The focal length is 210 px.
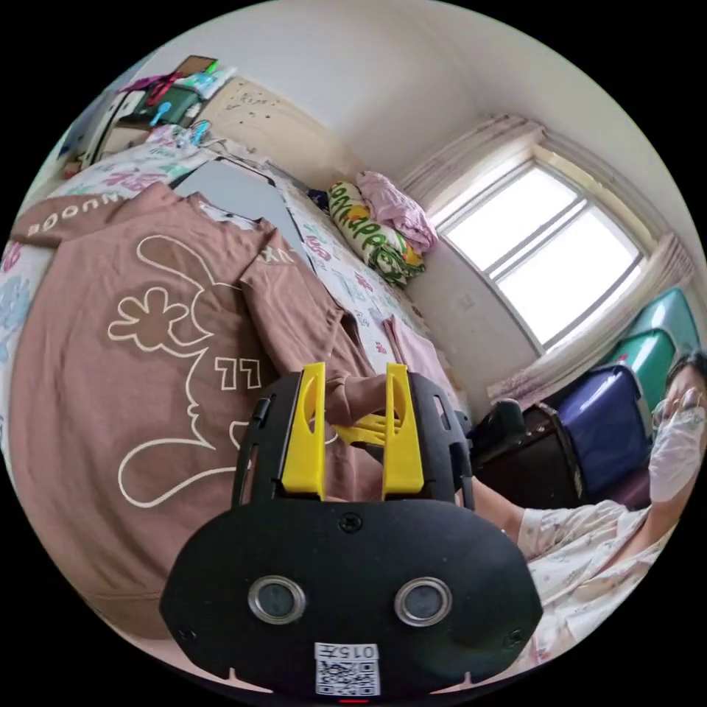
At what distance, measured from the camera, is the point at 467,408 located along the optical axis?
4.284 feet

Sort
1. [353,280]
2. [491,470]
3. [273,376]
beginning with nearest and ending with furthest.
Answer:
[273,376], [491,470], [353,280]

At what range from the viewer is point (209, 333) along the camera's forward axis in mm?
289

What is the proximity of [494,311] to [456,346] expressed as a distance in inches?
17.54

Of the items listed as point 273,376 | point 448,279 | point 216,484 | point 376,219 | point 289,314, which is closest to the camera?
point 216,484

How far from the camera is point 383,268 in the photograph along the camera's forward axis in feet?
5.373

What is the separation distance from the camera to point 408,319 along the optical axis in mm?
1495

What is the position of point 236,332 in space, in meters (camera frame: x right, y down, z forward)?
(-0.211, -0.051, 0.331)

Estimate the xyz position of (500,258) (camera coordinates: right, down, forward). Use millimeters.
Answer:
(1462, -1022, 1618)

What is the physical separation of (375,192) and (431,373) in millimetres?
1648

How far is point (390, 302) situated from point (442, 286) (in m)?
0.737

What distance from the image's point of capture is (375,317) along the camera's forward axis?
933mm

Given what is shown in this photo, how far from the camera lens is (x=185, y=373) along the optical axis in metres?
0.231

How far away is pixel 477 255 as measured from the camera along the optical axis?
1.800 m

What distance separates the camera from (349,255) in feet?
4.428

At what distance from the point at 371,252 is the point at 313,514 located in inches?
66.39

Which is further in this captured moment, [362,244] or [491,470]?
[362,244]

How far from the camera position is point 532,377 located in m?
1.059

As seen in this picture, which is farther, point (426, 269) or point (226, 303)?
point (426, 269)

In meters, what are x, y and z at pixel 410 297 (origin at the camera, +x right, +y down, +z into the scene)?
(0.560, -0.630, 1.970)

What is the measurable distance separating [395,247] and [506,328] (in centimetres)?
111.7

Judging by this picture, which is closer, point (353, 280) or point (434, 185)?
point (353, 280)

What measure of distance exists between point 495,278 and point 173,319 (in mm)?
2323
